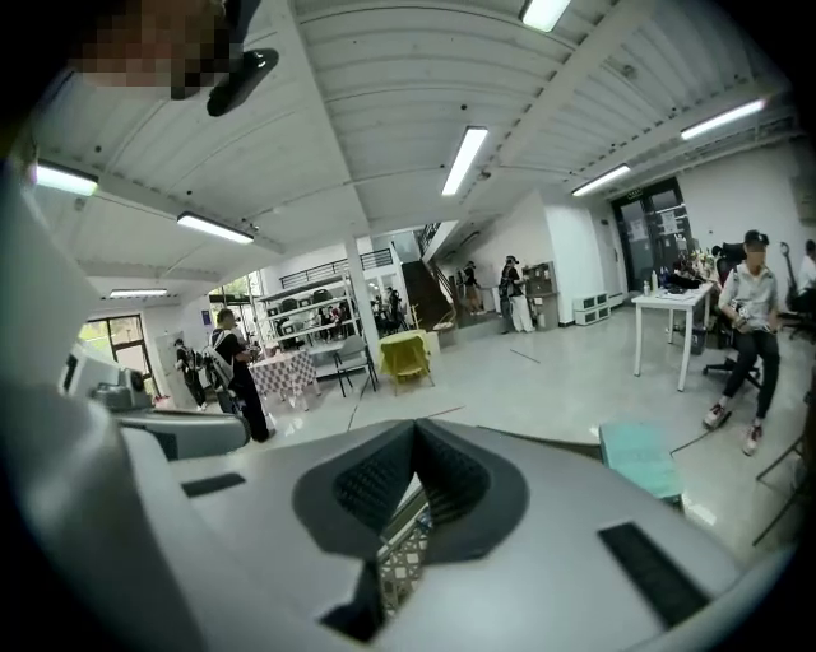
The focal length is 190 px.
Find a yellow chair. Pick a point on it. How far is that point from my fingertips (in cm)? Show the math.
Where the fingertips would meet: pixel (402, 414), depth: about 10.7 cm
Yellow chair: pixel (406, 357), depth: about 247.2 cm
Forward = object depth - fingertip depth = 247.2 - 10.7 = 236.5 cm
Right of the fingertips: about -9.8 cm
Down from the fingertips: about 37.7 cm
Total distance = sqrt(forward^2 + right^2 + down^2) = sqrt(236.5^2 + (-9.8)^2 + 37.7^2) = 239.7 cm
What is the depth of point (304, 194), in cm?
212.7
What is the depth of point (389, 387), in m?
2.624
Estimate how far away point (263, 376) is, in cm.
222.1
